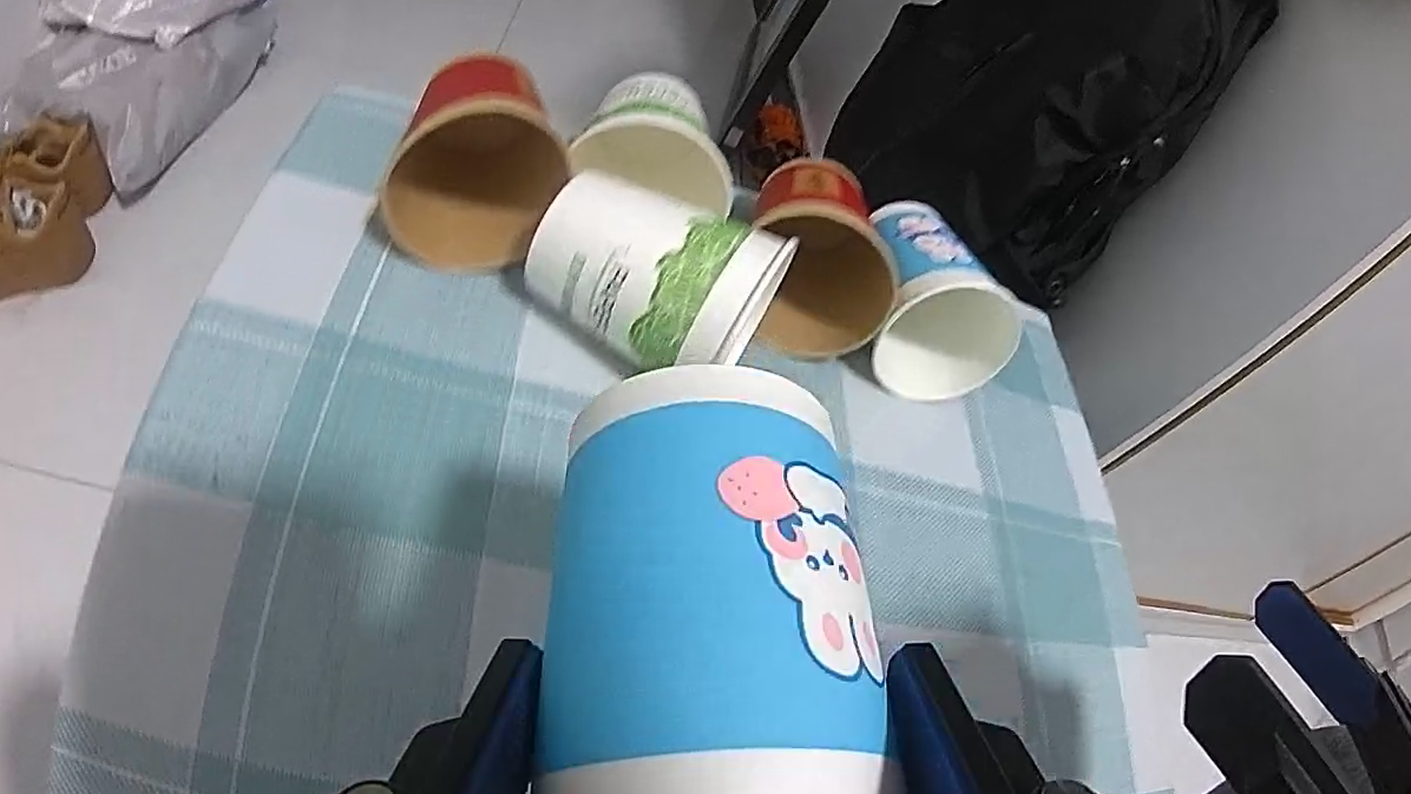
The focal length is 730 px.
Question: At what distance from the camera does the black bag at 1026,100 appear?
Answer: 41.4 cm

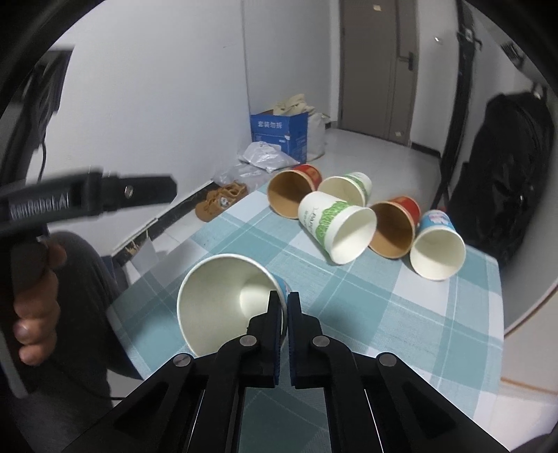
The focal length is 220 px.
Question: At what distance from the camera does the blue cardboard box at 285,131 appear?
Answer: 110.7 cm

